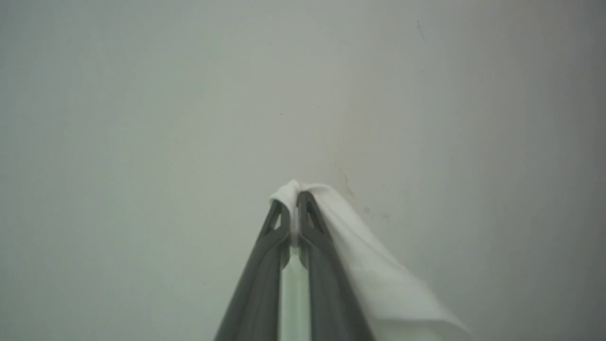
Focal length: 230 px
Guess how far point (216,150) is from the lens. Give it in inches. 12.9
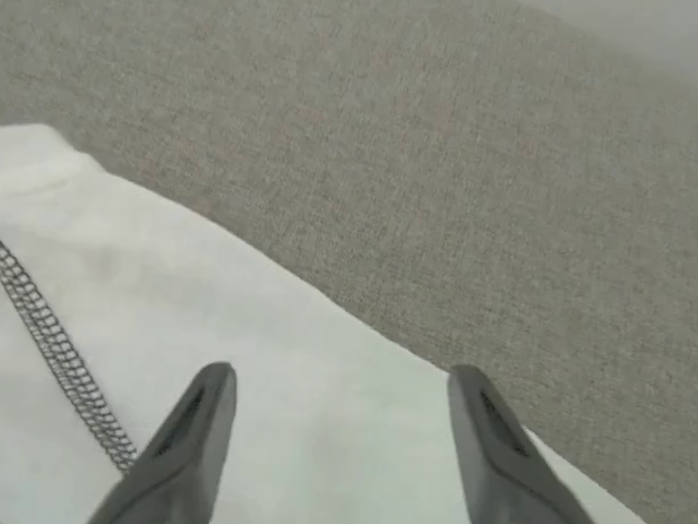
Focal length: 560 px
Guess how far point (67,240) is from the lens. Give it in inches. 5.9
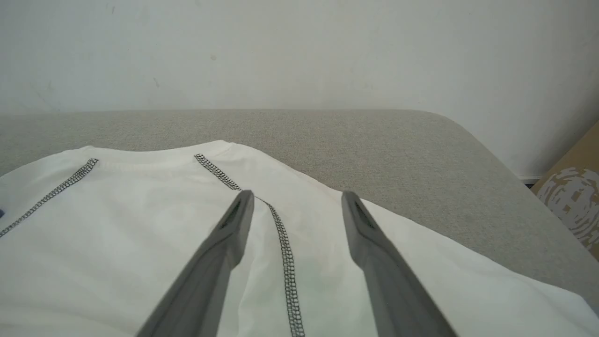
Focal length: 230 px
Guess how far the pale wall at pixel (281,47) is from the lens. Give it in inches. 16.2
